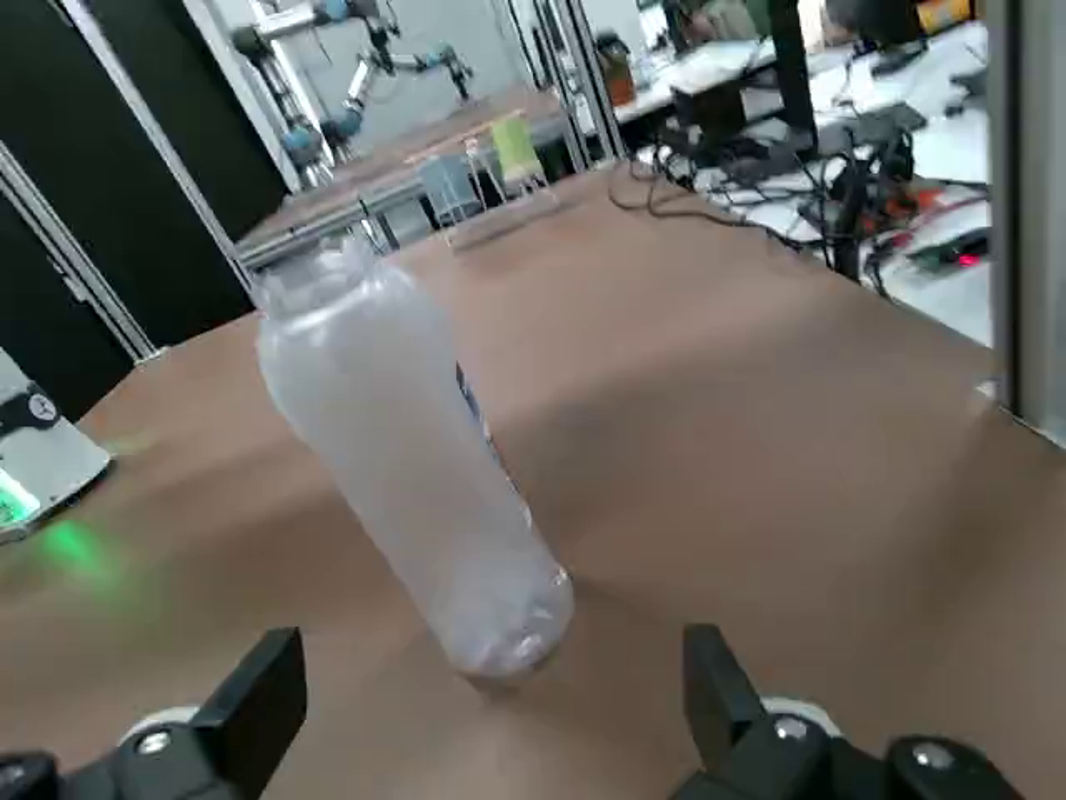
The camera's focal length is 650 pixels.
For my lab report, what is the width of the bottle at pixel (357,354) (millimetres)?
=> Around 74 mm
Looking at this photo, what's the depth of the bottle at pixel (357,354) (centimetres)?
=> Around 27.3 cm
